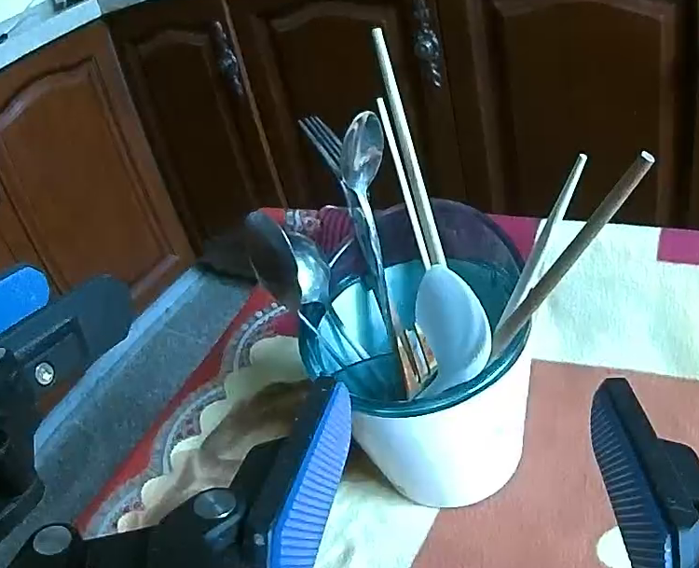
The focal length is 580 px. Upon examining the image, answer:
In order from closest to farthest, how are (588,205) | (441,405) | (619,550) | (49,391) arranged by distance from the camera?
(49,391) → (441,405) → (619,550) → (588,205)

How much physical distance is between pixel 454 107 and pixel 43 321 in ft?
2.55

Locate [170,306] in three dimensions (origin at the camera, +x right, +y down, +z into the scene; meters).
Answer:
(-0.469, 0.061, 1.448)

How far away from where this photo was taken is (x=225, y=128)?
1.11 meters

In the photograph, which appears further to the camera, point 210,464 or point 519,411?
point 210,464

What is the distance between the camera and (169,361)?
1.33m

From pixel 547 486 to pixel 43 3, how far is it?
1.77 m

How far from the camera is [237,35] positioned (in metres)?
0.95

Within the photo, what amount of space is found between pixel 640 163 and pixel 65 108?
1.21 metres

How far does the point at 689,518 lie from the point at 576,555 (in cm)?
24.7

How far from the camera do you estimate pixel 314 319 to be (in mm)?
306

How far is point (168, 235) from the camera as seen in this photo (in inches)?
55.54

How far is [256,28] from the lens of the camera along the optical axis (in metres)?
0.92

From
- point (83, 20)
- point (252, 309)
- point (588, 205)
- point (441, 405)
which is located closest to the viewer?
point (441, 405)

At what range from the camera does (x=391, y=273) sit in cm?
33.6

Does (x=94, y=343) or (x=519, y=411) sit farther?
(x=519, y=411)

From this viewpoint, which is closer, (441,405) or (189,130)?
(441,405)

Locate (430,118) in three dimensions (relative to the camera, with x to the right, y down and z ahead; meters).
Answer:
(0.120, -0.253, 0.855)

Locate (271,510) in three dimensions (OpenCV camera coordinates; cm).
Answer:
(-1.3, 3.6, 8.6)

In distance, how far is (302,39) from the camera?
34.79 inches

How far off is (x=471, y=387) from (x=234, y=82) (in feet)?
2.99

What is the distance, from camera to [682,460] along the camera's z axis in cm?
8.4

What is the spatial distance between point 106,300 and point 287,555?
9.0 centimetres
